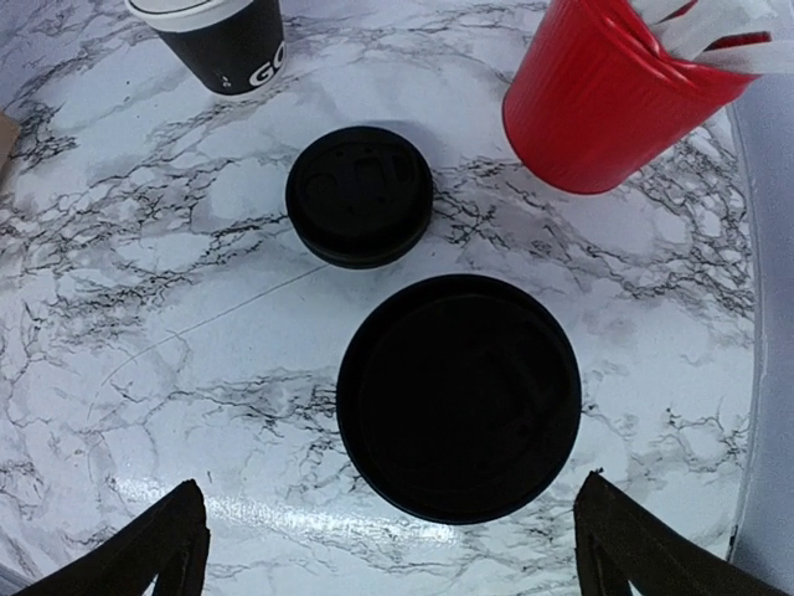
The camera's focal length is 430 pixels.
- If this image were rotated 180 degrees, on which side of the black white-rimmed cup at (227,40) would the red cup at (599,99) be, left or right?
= left
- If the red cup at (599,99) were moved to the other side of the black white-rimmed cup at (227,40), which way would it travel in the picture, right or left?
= left
